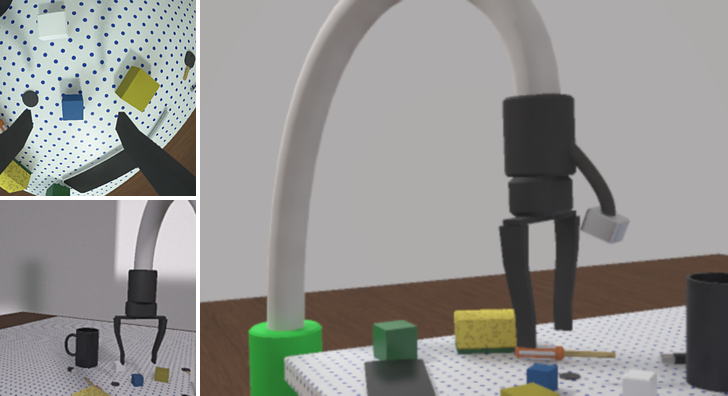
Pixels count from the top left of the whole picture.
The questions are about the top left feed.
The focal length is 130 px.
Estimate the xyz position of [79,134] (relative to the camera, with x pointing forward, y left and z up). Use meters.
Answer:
(0.183, 0.026, -0.053)

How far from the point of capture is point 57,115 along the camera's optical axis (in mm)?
167

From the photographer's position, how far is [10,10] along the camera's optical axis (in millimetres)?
110

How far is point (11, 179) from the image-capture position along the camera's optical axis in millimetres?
147

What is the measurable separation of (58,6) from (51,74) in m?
0.086

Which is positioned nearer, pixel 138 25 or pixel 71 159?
pixel 138 25

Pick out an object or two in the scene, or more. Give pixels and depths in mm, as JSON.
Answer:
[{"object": "phone", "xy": [101, 172], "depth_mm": 208}, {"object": "coin", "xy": [30, 98], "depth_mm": 151}, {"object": "hex key", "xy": [158, 124], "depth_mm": 195}, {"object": "block", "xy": [72, 107], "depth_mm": 142}]

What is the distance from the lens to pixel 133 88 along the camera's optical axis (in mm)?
146

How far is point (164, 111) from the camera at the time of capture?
19.3 cm

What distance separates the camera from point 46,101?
0.519 feet

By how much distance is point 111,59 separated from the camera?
0.511ft

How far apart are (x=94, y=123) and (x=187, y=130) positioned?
1.550 meters

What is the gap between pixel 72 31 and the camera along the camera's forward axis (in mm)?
136

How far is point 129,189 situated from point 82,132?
1844 mm

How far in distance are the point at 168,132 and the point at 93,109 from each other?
15.3 cm

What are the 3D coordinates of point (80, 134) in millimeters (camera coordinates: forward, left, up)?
(183, 25, -52)
